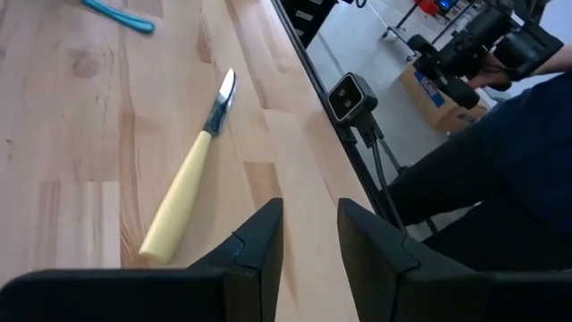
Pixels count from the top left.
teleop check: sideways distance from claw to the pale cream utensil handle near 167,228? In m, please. About 0.083 m left, I think.
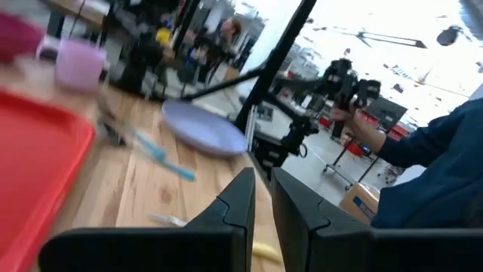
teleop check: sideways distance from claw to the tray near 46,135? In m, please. About 0.310 m left, I think.
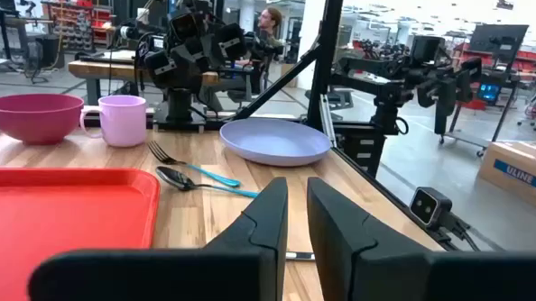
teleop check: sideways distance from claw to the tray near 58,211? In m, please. About 0.287 m left, I think.
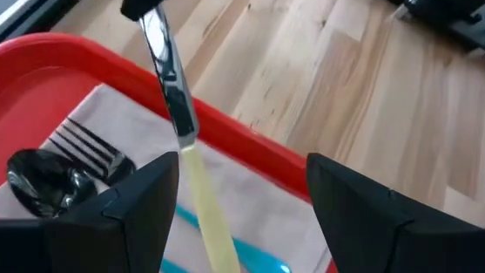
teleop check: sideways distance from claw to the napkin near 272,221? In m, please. About 0.031 m right, I think.
